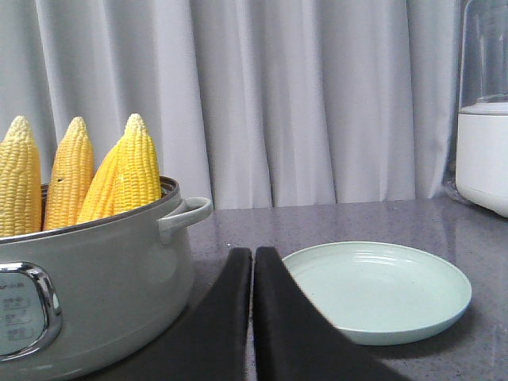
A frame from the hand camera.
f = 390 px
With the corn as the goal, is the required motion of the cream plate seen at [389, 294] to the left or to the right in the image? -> left
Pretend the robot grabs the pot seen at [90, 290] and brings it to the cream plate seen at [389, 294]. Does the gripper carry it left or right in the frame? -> right
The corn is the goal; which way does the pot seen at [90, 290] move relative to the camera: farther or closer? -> farther
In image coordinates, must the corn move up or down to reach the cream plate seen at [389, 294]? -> down
